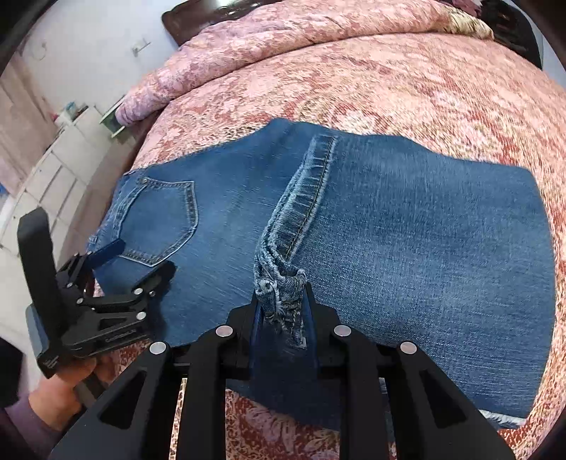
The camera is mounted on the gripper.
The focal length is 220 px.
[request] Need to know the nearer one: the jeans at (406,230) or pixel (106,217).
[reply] the jeans at (406,230)
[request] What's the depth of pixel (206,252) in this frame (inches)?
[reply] 7.2 inches
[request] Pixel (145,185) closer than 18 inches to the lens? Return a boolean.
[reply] true
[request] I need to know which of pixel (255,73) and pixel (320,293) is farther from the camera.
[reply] pixel (255,73)
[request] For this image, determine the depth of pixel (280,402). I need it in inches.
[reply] 4.2 inches
